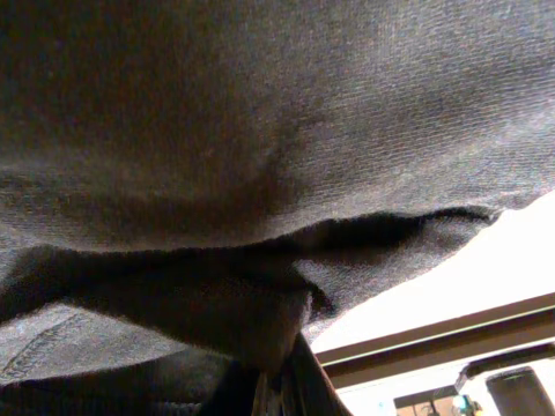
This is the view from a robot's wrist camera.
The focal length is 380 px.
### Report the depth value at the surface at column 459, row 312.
17.6 cm

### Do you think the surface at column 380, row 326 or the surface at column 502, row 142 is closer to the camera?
The surface at column 502, row 142

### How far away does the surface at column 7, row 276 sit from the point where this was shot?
8.8 cm

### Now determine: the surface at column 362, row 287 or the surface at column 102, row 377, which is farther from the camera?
The surface at column 102, row 377

